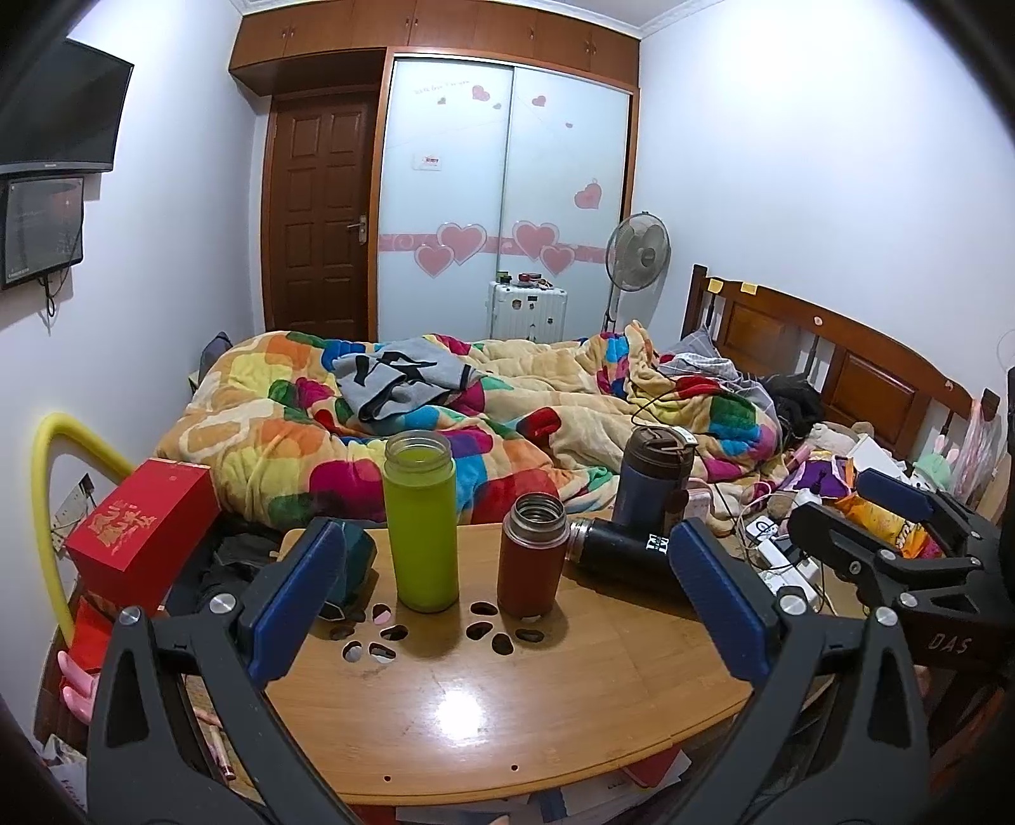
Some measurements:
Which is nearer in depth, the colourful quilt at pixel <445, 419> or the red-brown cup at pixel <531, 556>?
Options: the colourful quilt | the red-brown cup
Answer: the red-brown cup
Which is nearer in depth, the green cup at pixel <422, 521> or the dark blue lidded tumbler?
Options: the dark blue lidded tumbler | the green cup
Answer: the green cup
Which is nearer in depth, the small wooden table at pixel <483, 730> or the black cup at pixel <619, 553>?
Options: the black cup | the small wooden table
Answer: the small wooden table
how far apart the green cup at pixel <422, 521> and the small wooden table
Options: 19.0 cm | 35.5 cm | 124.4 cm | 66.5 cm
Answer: 19.0 cm
